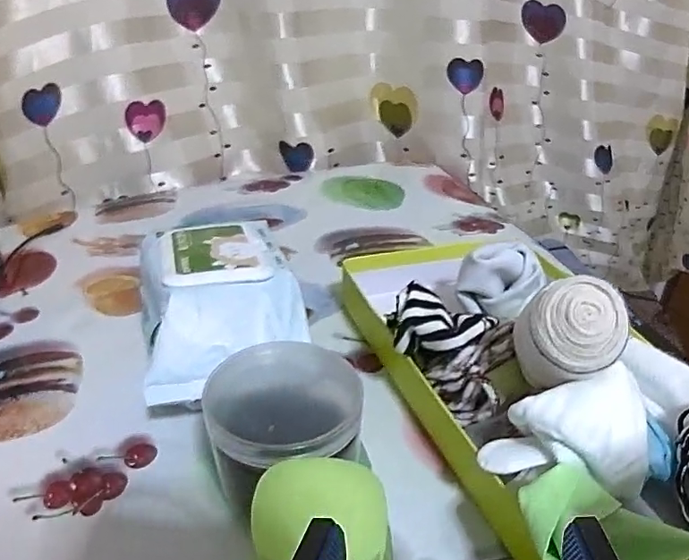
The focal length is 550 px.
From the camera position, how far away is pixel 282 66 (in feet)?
2.01

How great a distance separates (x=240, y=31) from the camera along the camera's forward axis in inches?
23.42

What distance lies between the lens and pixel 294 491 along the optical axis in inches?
7.15

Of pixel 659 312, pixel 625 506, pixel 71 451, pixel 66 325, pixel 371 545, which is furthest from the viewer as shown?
pixel 659 312

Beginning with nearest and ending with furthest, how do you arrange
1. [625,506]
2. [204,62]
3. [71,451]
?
[625,506] → [71,451] → [204,62]

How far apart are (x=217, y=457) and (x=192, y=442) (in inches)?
2.66

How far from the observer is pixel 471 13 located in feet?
1.99

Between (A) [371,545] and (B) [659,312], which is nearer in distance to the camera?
(A) [371,545]

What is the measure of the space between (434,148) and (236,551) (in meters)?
0.59

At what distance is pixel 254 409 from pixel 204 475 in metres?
0.07

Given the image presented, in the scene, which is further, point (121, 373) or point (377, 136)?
point (377, 136)

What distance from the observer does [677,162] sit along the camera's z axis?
0.84m

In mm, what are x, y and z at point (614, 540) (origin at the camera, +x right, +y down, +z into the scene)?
(106, 102, 181)

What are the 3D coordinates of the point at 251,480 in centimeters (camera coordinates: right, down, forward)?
(-3.9, 7.8, 20.9)

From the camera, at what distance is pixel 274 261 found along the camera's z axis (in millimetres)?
321

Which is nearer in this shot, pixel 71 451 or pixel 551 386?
pixel 551 386

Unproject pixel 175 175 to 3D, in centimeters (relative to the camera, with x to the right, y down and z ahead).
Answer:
(-20.3, -12.9, 63.3)

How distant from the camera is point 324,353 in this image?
0.829ft

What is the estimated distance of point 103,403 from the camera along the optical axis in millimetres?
305

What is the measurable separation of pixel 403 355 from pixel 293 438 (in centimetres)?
10.7

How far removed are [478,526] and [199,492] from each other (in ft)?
0.45

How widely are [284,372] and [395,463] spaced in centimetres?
8.0

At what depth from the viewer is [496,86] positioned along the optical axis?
0.71 meters
